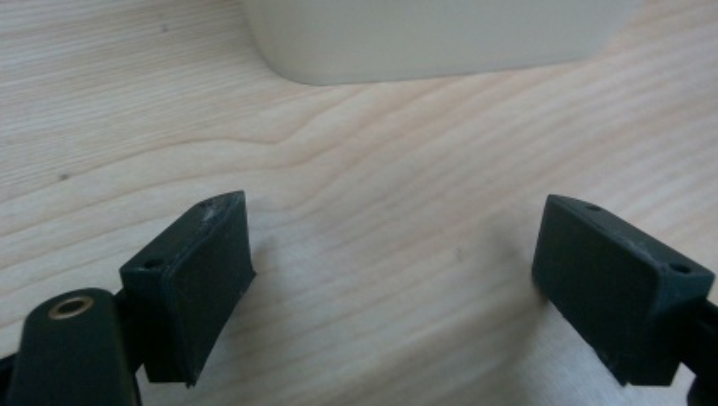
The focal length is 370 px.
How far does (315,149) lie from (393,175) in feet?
0.089

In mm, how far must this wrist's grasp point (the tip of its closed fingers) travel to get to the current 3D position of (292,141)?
44

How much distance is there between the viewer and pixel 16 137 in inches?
4.92

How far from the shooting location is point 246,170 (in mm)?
118

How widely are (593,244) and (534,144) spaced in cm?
5.8

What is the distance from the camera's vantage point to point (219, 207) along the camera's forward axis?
8.1cm

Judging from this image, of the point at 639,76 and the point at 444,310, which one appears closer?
the point at 444,310

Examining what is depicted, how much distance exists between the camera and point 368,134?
0.407ft

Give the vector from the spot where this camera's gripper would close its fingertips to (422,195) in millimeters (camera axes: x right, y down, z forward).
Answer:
(10, -10, 0)

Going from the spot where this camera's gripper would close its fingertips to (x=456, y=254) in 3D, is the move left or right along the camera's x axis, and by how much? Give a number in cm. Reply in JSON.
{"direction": "right", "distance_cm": 1.8}

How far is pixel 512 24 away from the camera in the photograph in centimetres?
12.0

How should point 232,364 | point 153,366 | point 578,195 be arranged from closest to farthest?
point 153,366, point 232,364, point 578,195

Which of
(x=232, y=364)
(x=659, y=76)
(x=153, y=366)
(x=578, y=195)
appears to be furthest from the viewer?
(x=659, y=76)

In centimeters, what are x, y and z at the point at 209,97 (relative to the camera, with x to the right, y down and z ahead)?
(-5.4, -3.8, 13.2)

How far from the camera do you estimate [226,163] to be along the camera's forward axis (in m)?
0.119

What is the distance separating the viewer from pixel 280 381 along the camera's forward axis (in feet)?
0.296

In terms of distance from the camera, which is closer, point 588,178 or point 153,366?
point 153,366

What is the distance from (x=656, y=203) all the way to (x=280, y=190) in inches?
4.56

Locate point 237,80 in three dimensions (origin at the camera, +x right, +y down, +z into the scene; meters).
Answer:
(-0.045, -0.046, 0.135)

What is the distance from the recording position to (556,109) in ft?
0.422

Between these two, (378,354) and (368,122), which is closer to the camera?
(378,354)

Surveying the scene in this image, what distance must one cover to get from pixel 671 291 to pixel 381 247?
0.064 metres

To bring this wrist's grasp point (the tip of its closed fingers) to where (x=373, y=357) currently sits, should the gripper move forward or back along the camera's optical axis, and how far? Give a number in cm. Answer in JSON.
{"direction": "back", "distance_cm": 2.1}

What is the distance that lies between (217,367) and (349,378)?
0.033 meters

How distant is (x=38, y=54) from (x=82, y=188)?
71 mm

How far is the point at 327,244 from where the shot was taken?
107 mm

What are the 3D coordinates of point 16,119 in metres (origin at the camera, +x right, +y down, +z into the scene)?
(-0.121, -0.030, 0.129)
